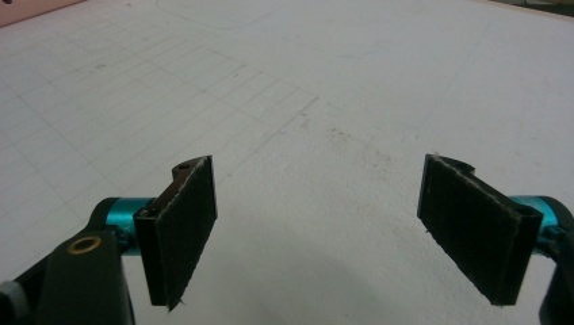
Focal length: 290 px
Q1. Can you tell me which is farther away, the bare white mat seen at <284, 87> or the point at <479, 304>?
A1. The bare white mat seen at <284, 87>

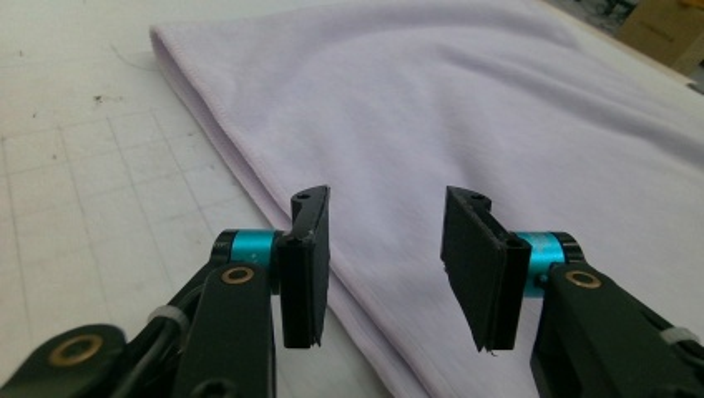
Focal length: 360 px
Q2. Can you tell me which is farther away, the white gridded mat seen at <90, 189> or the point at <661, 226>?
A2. The point at <661, 226>

